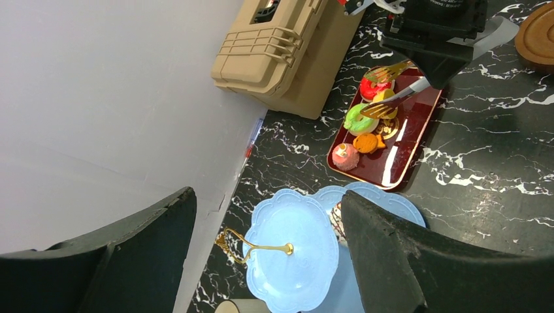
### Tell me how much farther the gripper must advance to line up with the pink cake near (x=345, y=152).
288 mm

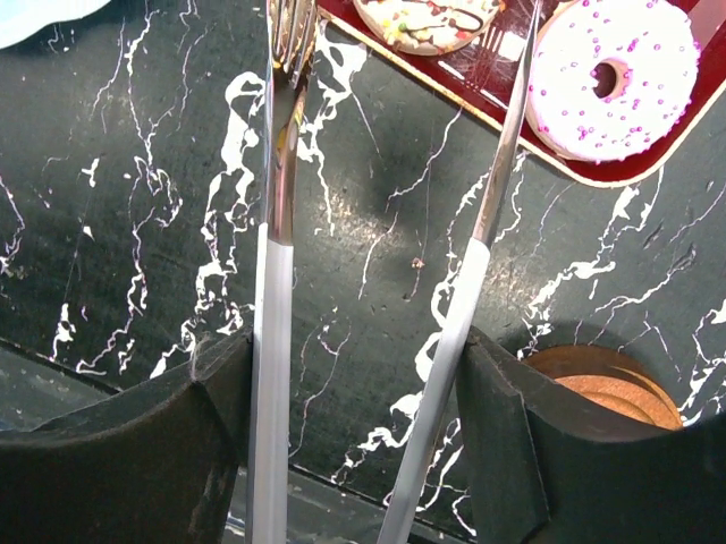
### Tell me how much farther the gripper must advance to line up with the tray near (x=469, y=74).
137 mm

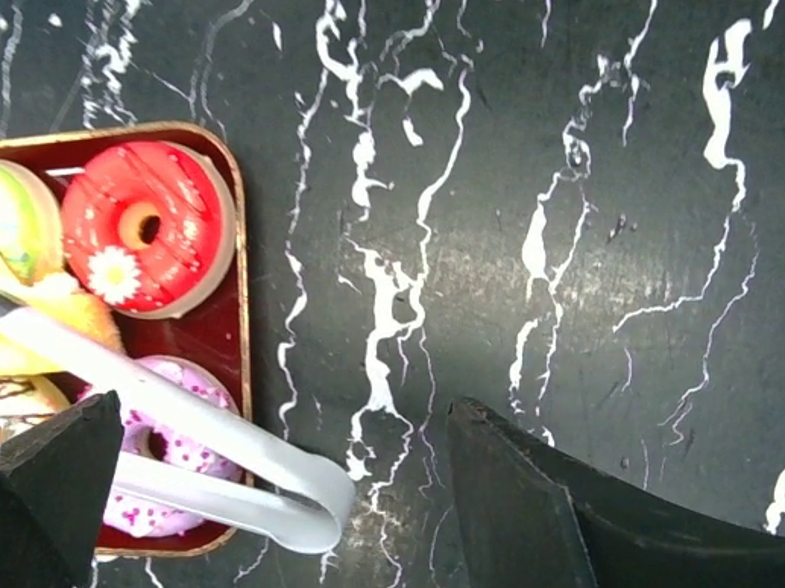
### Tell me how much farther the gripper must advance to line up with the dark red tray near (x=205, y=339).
89 mm

